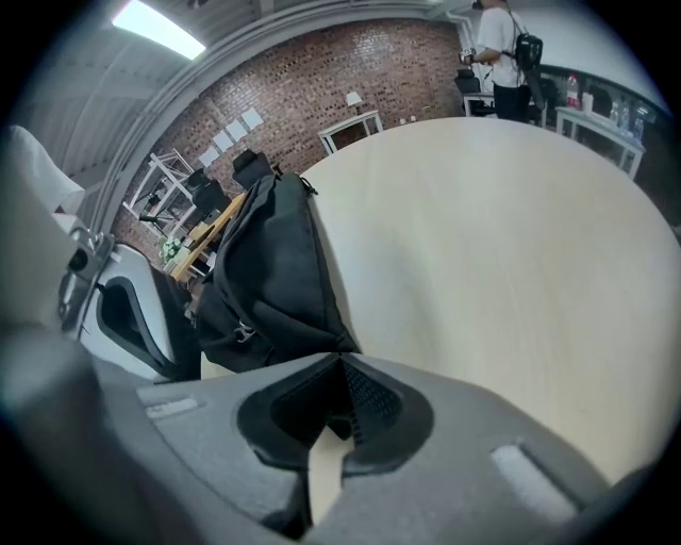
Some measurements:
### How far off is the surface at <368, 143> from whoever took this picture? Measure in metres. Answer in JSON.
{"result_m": 0.469}

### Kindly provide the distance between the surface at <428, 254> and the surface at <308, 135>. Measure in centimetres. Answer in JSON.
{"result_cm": 291.4}

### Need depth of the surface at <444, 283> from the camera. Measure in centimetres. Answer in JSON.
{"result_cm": 14.7}

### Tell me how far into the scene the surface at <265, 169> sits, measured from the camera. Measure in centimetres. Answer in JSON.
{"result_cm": 185.5}

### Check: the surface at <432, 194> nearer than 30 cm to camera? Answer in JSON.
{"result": true}

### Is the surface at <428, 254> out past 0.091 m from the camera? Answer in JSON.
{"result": true}

